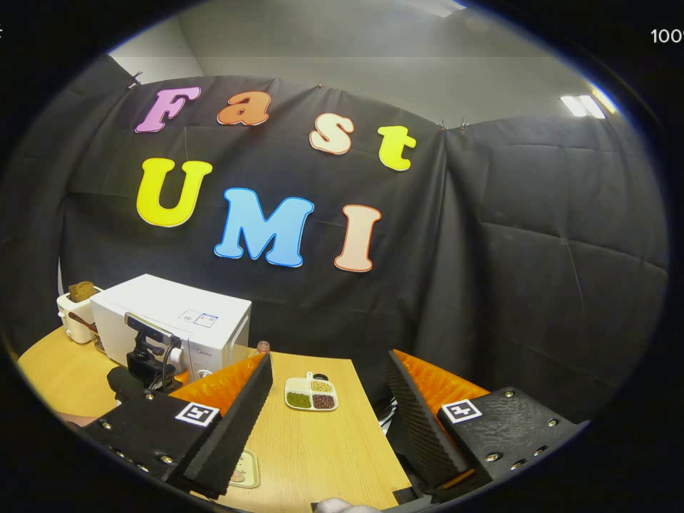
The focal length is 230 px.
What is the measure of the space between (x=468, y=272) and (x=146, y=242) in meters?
1.292

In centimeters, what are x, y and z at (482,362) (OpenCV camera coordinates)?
(52.0, 42.9, 63.4)

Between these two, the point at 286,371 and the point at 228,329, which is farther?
the point at 286,371

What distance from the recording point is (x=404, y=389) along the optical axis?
4.07 inches

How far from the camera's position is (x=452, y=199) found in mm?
895

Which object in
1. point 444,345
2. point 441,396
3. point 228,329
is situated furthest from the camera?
point 444,345

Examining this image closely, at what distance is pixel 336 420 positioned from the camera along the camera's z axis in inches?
18.41

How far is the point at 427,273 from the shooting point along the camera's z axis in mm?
952

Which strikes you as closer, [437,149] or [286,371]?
[286,371]

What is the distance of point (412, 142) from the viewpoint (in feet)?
3.120

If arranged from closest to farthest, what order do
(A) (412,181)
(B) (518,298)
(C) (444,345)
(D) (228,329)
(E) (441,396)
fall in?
(E) (441,396), (D) (228,329), (B) (518,298), (C) (444,345), (A) (412,181)

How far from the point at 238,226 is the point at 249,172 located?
244mm

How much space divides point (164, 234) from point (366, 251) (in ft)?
2.727

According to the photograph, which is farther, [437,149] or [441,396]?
[437,149]

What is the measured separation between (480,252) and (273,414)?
2.993ft

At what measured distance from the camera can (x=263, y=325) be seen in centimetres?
85.5

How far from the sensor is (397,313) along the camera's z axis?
988mm

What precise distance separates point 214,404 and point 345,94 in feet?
4.034

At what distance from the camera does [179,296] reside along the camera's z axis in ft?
1.763

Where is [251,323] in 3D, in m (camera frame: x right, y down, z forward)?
(-0.364, 0.311, 0.840)

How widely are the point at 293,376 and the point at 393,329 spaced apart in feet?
1.725

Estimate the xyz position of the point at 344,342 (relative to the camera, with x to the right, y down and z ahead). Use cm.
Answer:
(1.5, 42.9, 94.4)

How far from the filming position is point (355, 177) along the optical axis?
2.950ft
